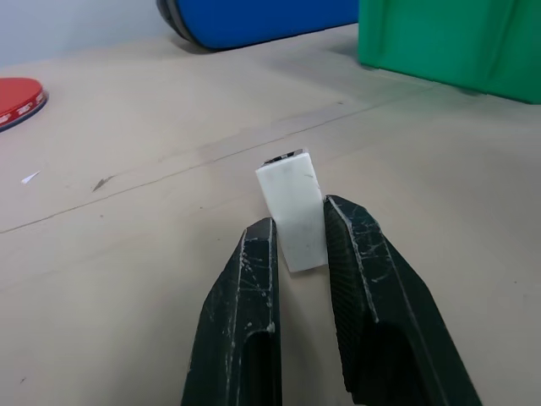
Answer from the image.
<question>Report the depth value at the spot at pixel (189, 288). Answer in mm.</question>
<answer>Around 106 mm</answer>
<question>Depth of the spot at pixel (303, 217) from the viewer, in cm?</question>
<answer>Around 10.0 cm</answer>
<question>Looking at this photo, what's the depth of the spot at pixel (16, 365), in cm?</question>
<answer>Around 9.1 cm</answer>
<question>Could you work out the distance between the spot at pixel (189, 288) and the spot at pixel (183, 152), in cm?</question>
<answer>Around 10.1 cm</answer>
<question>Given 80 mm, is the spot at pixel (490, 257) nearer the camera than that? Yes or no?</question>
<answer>No</answer>
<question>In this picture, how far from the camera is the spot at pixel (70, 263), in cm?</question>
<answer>Around 12.2 cm</answer>
